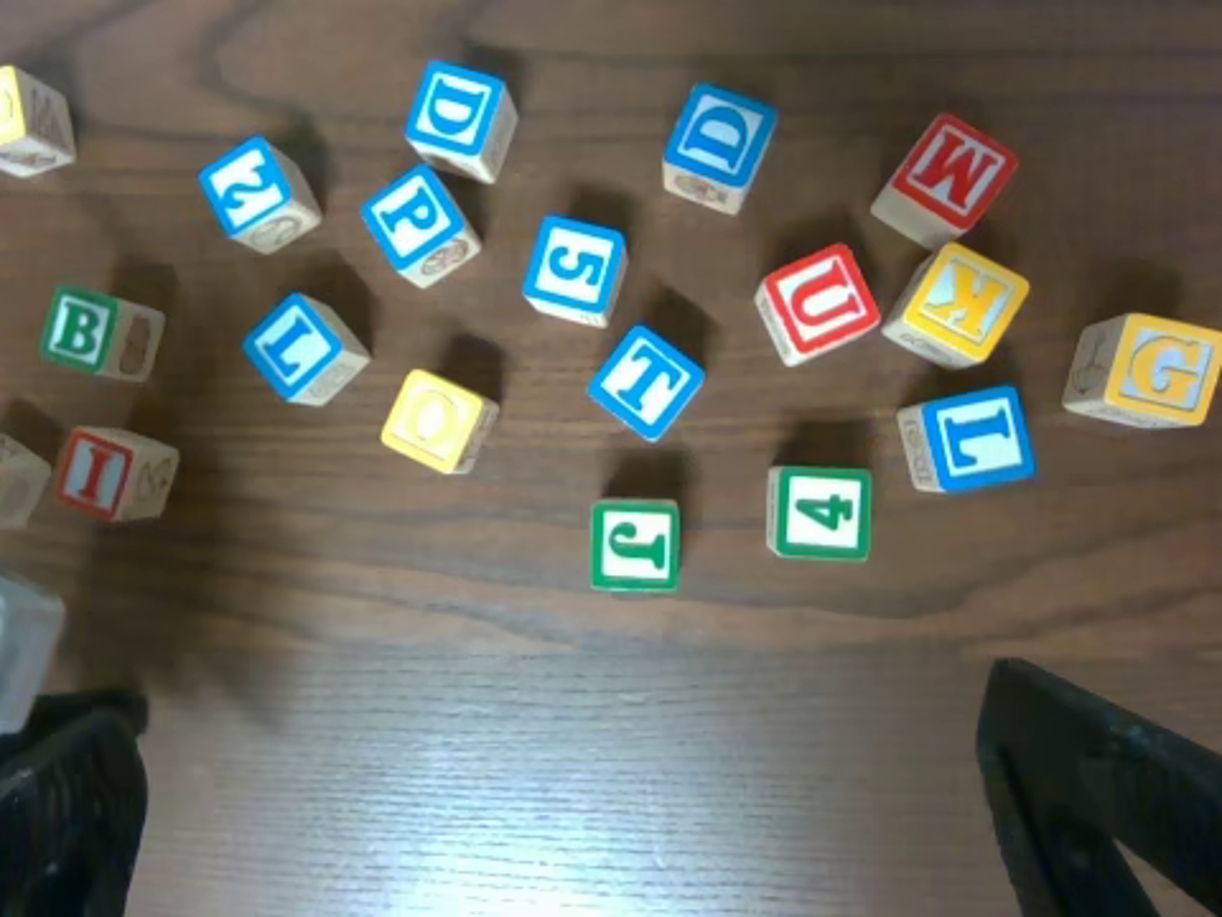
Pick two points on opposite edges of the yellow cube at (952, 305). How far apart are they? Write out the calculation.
Physical size ≈ 3.4 cm
Edge pixels: (911, 283), (1002, 333)
Size in pixels = √((1002 − 911)² + (333 − 283)²) = 104 px
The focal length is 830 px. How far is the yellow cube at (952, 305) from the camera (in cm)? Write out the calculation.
Depth = focal length × physical size / size in pixels = 830 × 3.4 / 104 = 27.1 cm
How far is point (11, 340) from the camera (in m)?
0.360
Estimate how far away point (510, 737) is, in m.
0.322
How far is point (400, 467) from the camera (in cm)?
33.1
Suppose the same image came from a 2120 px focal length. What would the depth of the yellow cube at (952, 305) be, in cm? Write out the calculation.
Depth = focal length × physical size / size in pixels = 2120 × 3.4 / 104 = 69.3 cm
